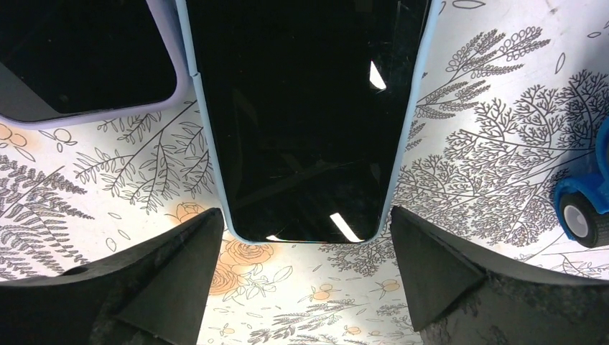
Question: Distance from camera to pixel <380, 268>: does it exceed 4 inches? (yes/no)
Answer: Yes.

Question: Pixel <204, 238> is less than 7 inches from camera, true? (yes/no)
Answer: Yes.

Question: distance pixel <32, 123> and pixel <204, 238>
(in inches)
Answer: I'd say 3 inches.

Question: Could you estimate how far pixel <32, 123> is from the camera? (in inches)
Answer: About 4 inches.

